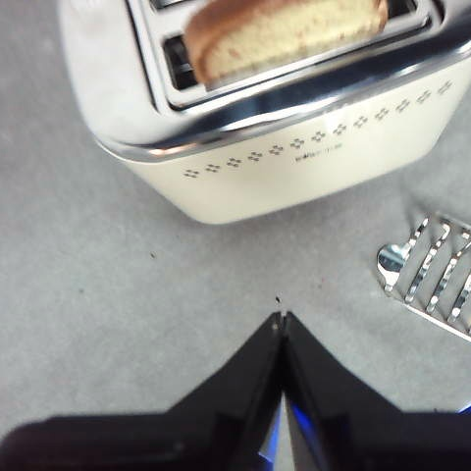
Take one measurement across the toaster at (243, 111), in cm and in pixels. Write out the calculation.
Actual size ~ 24.1 cm
Opposite edges: (81, 111), (452, 111)
Size in the image = 452 - 81 = 371 px
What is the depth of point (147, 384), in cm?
39.3
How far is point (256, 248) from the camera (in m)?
0.407
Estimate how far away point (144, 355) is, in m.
0.398
